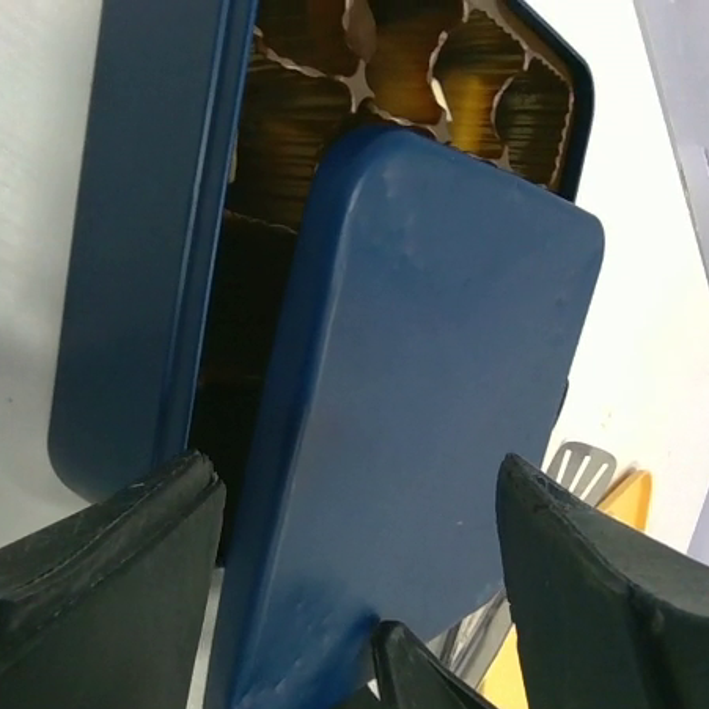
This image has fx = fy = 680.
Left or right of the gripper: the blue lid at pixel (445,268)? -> right
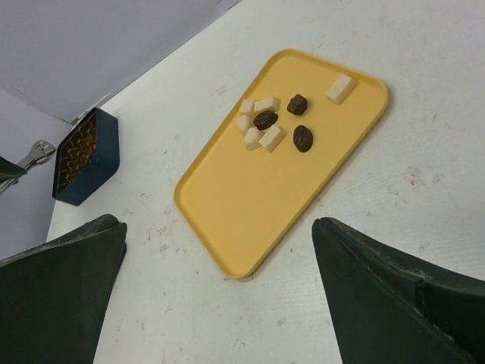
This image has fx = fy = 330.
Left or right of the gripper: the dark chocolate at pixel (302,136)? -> right
